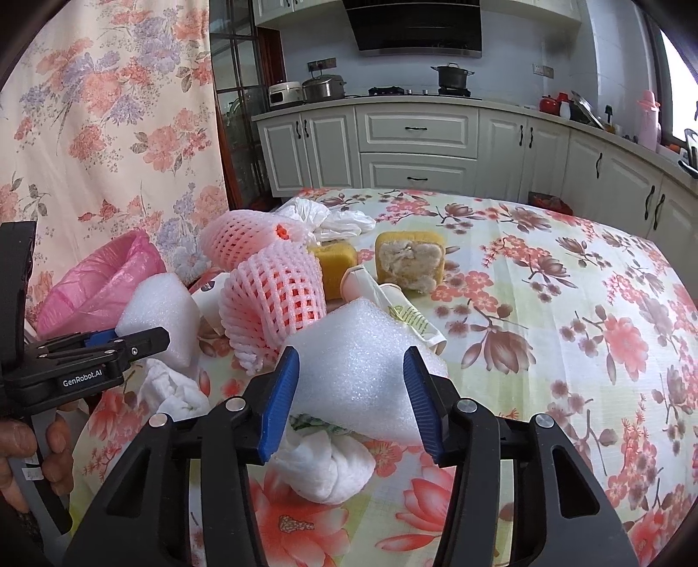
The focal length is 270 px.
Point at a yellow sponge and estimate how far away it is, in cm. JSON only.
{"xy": [408, 257], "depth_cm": 23.0}
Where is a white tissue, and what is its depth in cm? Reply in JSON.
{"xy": [326, 467], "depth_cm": 10.8}
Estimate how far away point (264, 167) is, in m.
2.044
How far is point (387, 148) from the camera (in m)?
1.474
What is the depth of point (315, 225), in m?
0.320
